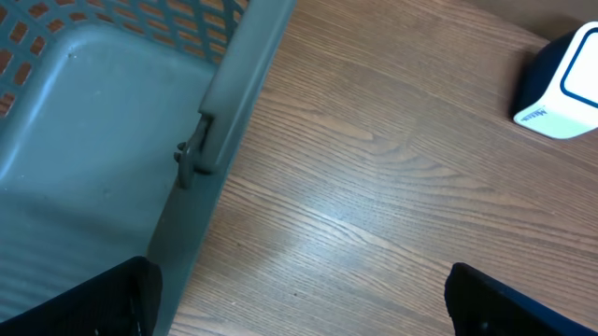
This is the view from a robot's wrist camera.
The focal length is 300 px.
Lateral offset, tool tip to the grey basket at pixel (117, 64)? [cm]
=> Just about 23.0 cm to the left.
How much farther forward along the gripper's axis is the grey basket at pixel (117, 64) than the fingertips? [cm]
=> The grey basket at pixel (117, 64): 32.6 cm.
